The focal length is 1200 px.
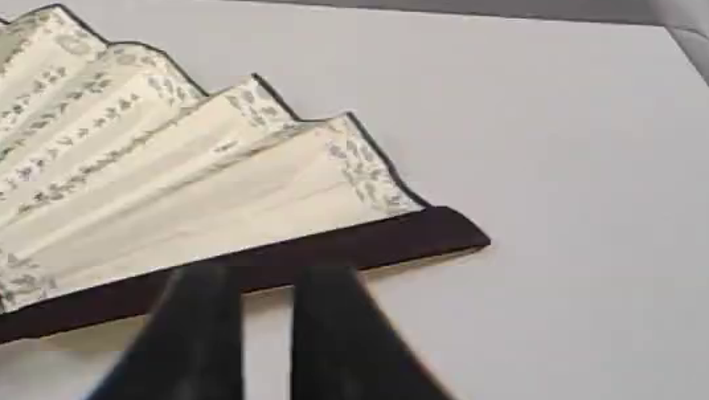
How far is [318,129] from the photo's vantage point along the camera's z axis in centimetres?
55.0

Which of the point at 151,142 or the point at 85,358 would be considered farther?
the point at 151,142

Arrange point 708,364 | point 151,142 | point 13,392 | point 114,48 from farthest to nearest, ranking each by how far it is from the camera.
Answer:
point 114,48 → point 151,142 → point 708,364 → point 13,392

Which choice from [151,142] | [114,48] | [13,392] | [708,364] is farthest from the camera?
[114,48]

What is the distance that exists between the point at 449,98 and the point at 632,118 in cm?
9.1

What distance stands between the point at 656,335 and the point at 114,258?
0.675 feet

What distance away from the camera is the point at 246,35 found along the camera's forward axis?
0.651m

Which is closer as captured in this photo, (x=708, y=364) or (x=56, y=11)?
(x=708, y=364)

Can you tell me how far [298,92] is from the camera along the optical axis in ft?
1.975

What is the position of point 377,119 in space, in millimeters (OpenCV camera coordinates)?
(11, -39, 587)

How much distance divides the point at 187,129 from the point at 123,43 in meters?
0.088

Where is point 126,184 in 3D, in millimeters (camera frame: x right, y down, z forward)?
(-95, -6, 499)

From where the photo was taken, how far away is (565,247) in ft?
1.685

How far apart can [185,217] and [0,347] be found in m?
0.094

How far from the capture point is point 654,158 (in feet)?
1.915

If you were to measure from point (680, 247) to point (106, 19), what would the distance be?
0.322 m

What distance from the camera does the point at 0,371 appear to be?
1.356 ft

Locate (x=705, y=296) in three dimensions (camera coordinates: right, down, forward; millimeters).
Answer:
(138, 37, 498)

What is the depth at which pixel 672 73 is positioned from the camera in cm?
66.4

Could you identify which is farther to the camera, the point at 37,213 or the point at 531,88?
the point at 531,88

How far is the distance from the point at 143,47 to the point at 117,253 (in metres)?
0.174

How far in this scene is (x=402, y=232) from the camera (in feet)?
1.641

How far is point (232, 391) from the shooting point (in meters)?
0.098
